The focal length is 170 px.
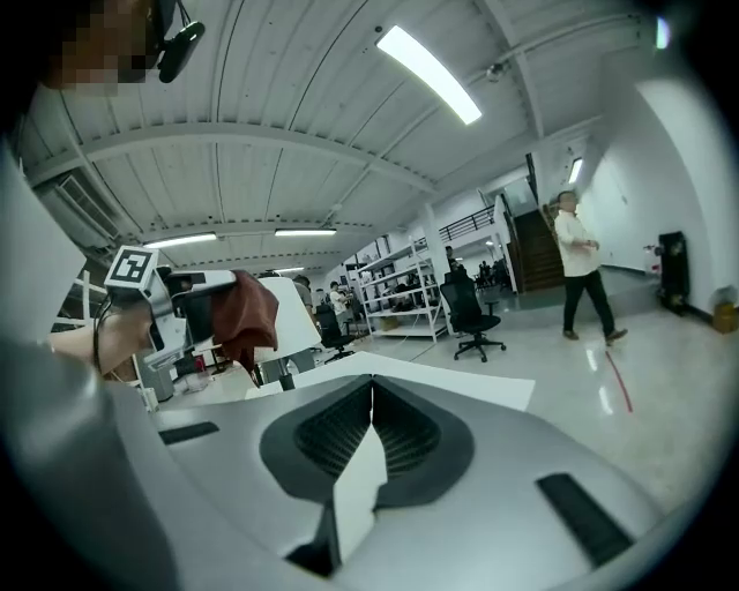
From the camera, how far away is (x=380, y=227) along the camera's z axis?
429.2cm

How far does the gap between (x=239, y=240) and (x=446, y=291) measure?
4.244 m

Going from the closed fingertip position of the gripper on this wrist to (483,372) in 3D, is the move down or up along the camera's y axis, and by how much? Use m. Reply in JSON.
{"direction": "down", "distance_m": 0.837}

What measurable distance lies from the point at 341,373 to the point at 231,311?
0.599 meters

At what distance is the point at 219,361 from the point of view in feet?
12.895

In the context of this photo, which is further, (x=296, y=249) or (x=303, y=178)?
(x=296, y=249)

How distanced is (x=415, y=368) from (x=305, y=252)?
17.103 ft

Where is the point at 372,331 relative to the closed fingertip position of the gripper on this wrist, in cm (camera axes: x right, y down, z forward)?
(2.6, 105.3, 467.6)

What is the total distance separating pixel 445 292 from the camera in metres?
2.391

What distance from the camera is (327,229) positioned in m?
3.281

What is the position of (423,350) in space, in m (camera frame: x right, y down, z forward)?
(0.876, 0.992, 2.828)

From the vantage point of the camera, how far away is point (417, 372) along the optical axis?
0.565m

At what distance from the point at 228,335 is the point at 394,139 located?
7.874 ft

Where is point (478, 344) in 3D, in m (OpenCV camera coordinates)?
(1.396, 0.686, 2.028)

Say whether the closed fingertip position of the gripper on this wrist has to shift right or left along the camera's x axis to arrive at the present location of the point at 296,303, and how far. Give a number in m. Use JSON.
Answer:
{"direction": "left", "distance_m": 0.169}

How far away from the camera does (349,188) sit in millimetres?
2730

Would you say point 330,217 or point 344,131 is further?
point 330,217

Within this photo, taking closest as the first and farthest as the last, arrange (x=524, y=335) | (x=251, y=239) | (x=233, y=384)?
(x=524, y=335)
(x=233, y=384)
(x=251, y=239)

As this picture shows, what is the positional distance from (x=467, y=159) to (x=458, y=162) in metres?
0.146

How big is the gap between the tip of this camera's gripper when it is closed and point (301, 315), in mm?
316

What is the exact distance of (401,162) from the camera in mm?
2277

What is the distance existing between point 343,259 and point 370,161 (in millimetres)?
3739

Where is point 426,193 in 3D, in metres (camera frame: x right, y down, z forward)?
(1.095, -1.975, 3.135)

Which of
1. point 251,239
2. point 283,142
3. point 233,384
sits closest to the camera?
point 283,142

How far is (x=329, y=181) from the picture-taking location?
2419 millimetres

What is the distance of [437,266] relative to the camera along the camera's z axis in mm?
3268

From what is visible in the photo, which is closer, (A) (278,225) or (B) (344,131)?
(B) (344,131)
